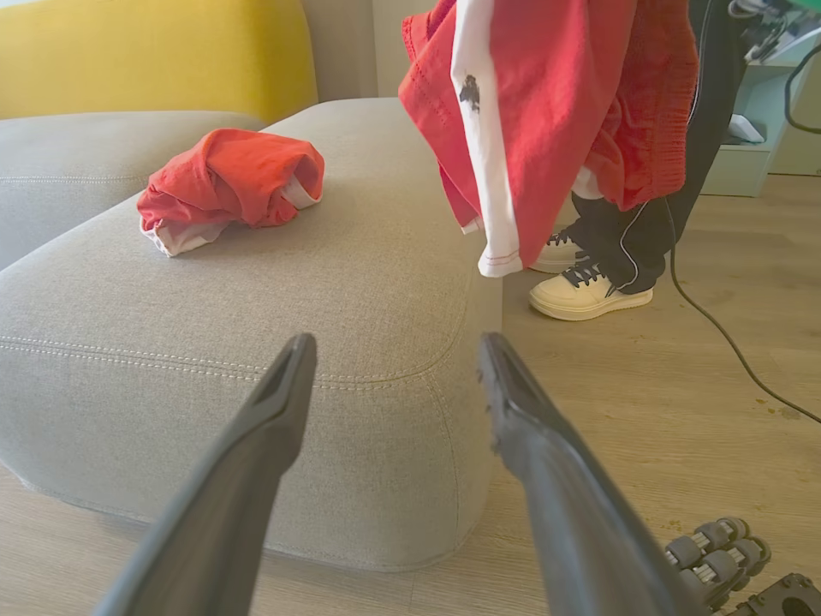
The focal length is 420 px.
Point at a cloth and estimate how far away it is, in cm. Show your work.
Position in the image: (246, 177)
Edges: (138, 209), (320, 156)
Size in the image = √((320 − 138)² + (209 − 156)²) = 190 px
Physical size ≈ 17.6 cm
Depth = focal length × physical size / size in the image = 420 × 17.6 / 190 = 38.9 cm
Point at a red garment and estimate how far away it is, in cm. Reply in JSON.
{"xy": [569, 70], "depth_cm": 18.1}
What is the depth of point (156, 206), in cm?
37.9
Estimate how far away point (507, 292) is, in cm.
103.4
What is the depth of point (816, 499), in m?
0.57
